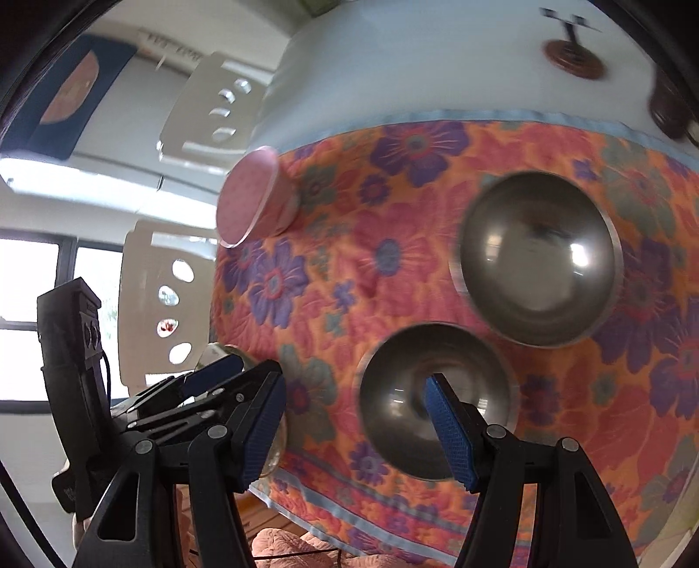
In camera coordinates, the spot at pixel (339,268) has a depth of 0.286m.
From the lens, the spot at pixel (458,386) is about 0.190m away.
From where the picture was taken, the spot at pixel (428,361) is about 0.197m away.
